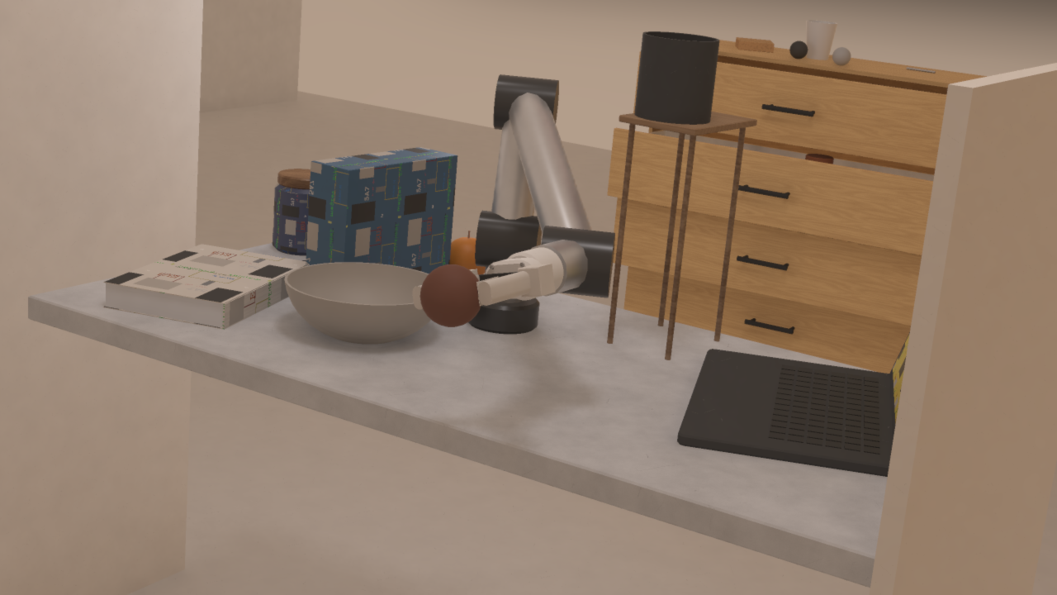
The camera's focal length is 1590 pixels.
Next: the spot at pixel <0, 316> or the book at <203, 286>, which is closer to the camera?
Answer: Weighing the spot at pixel <0, 316> against the book at <203, 286> for camera distance, the nearer is the book at <203, 286>.
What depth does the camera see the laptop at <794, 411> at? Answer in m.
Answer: The laptop at <794, 411> is at a depth of 1.69 meters.
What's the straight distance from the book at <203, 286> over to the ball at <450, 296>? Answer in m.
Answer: The book at <203, 286> and the ball at <450, 296> sit about 0.58 meters from each other.
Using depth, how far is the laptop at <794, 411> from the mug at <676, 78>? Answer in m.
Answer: The real-world distance between the laptop at <794, 411> and the mug at <676, 78> is approximately 0.40 meters.
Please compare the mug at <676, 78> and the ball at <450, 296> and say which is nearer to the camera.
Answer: Measured from the camera, the closer of the mug at <676, 78> and the ball at <450, 296> is the ball.
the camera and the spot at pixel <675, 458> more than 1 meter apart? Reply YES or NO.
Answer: YES
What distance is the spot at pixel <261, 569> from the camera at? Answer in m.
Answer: The camera sees the spot at pixel <261, 569> at a depth of 2.66 meters.
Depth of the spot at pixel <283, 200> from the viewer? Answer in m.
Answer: The spot at pixel <283, 200> is at a depth of 2.19 meters.
